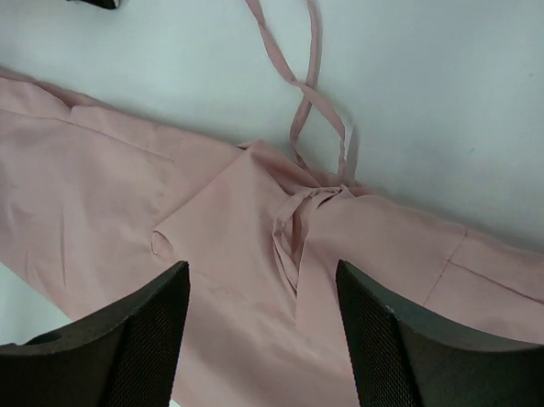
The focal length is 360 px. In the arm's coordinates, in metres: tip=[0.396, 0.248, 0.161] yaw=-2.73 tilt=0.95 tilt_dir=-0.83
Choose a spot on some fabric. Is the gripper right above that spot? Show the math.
Fabric: pixel (95, 196)
Spot straight below the gripper: (324, 253)
Offset right in the picture ≈ -0.234 m
Offset up in the picture ≈ 0.047 m
Picture right, in the arm's axes = (cos(yaw), sin(yaw)) = (cos(-2.73), sin(-2.73)) = (-0.916, -0.400)
Picture up, in the arm's axes = (-sin(yaw), cos(yaw)) = (0.400, -0.916)
Move = offset right × picture right + offset up × picture up = -0.234 × (-0.916, -0.400) + 0.047 × (0.400, -0.916) = (0.233, 0.051) m
Goal = tip + move = (0.396, 0.248) + (0.233, 0.051) = (0.629, 0.299) m
Length of the move = √(0.233² + 0.051²) = 0.239 m
Lined up (within 0.02 m)? 0.239 ≥ 0.02, so no
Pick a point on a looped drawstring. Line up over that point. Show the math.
Looped drawstring: pixel (314, 98)
Spot straight below the gripper: (324, 253)
Offset right in the picture ≈ -0.017 m
Offset up in the picture ≈ 0.119 m
Picture right, in the arm's axes = (cos(yaw), sin(yaw)) = (cos(-2.73), sin(-2.73)) = (-0.916, -0.400)
Picture up, in the arm's axes = (-sin(yaw), cos(yaw)) = (0.400, -0.916)
Move = offset right × picture right + offset up × picture up = -0.017 × (-0.916, -0.400) + 0.119 × (0.400, -0.916) = (0.063, -0.102) m
Goal = tip + move = (0.396, 0.248) + (0.063, -0.102) = (0.459, 0.146) m
Length of the move = √(0.063² + (-0.102)²) = 0.120 m
Lined up already (within 0.02 m)? 0.120 ≥ 0.02, so no
